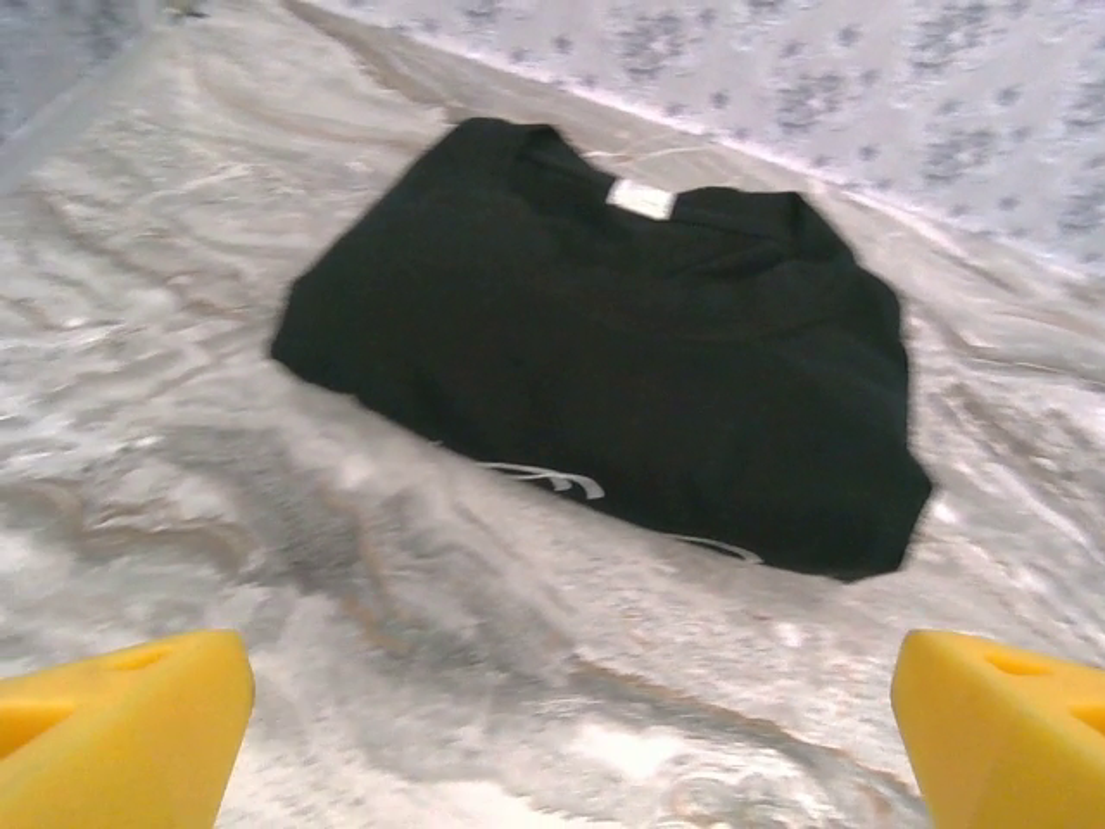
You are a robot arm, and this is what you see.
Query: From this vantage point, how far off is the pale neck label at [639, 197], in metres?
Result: 0.312 metres
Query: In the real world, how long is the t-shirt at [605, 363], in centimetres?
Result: 23.2 centimetres
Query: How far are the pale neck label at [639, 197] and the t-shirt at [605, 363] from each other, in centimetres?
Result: 9.7 centimetres
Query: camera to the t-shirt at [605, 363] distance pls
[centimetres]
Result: 26.1 centimetres
